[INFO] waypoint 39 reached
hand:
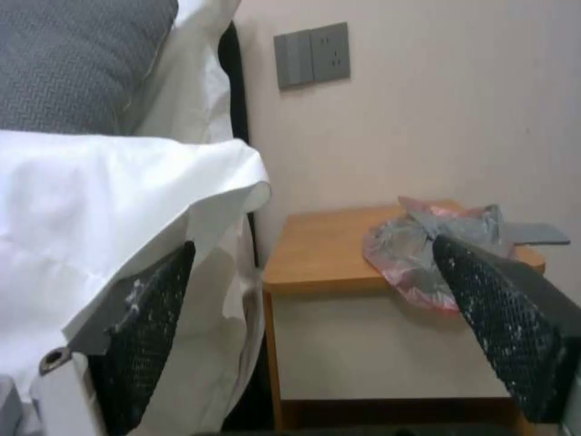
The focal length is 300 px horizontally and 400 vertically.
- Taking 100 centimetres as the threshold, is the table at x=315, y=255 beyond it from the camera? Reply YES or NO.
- NO
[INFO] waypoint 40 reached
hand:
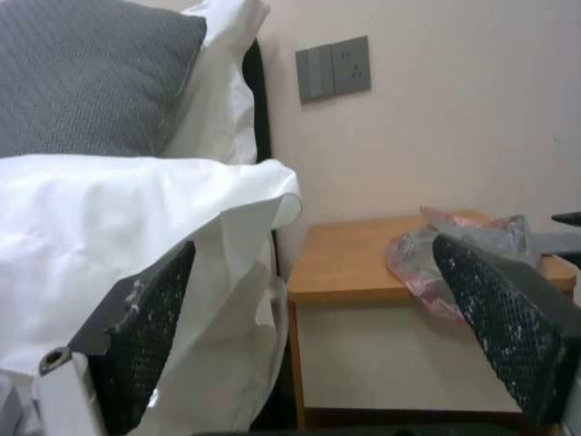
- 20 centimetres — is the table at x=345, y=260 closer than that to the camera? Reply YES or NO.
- NO
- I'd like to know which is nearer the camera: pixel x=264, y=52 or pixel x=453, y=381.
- pixel x=453, y=381
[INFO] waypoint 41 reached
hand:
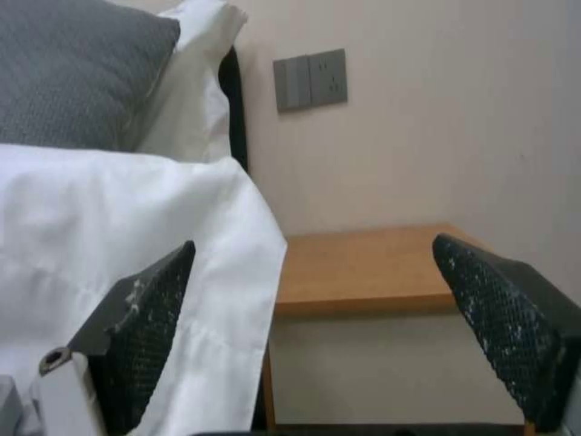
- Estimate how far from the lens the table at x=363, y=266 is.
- 51 centimetres
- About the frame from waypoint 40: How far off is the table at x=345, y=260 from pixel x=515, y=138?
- 44 centimetres
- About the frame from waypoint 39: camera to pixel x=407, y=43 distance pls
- 61 centimetres
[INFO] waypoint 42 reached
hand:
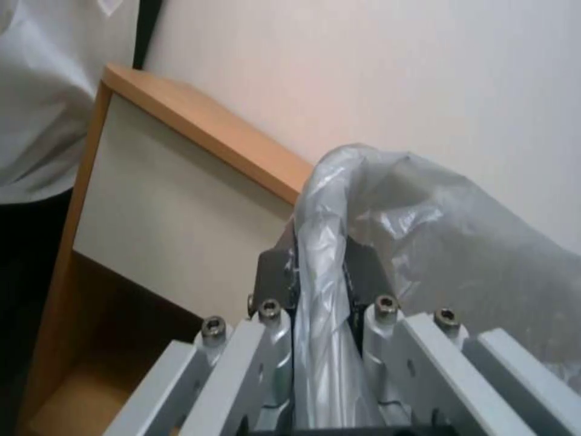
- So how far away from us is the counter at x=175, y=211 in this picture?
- 34 centimetres
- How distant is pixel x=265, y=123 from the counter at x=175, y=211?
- 33 centimetres
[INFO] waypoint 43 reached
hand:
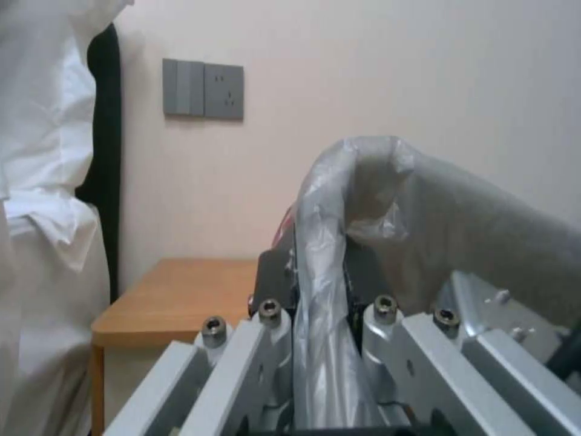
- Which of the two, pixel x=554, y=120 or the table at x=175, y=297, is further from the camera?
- pixel x=554, y=120
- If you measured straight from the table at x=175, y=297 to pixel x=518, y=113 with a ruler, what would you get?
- 79 centimetres
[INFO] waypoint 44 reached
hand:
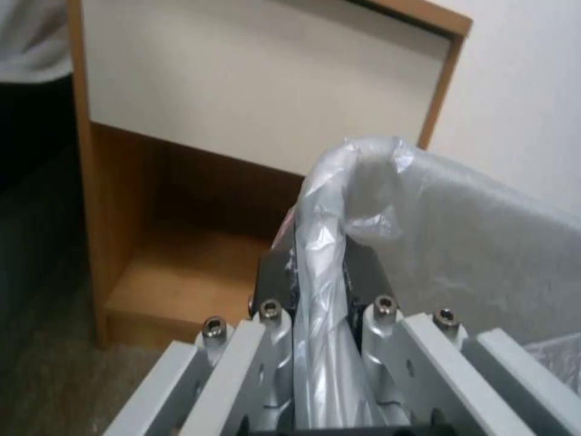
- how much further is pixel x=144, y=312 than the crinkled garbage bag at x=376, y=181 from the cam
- 29 centimetres
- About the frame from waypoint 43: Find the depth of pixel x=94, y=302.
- 49 centimetres
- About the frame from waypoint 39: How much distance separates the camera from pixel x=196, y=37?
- 58 centimetres
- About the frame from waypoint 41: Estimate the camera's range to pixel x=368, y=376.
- 46 centimetres
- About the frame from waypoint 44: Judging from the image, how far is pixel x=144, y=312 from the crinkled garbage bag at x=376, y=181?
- 42 centimetres
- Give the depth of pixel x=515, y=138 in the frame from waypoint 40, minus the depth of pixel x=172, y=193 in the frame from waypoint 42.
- 29 centimetres
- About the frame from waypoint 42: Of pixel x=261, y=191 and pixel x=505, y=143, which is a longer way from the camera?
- pixel x=505, y=143
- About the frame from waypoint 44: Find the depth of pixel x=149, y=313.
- 46 centimetres
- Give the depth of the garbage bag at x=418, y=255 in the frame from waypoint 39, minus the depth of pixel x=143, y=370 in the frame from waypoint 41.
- 35 centimetres
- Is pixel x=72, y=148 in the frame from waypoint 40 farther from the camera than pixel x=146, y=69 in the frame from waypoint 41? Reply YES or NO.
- NO
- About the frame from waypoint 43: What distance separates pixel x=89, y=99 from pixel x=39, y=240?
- 21 centimetres
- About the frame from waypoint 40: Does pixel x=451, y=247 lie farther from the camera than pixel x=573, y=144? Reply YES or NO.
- NO
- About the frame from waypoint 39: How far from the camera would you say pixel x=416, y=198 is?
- 71 centimetres
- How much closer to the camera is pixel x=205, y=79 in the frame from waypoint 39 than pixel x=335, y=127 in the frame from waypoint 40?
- 12 centimetres
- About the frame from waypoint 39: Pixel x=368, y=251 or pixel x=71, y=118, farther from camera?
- pixel x=368, y=251
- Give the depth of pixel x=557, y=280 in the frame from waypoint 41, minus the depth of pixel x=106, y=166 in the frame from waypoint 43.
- 11 centimetres
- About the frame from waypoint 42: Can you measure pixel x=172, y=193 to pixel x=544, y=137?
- 71 centimetres
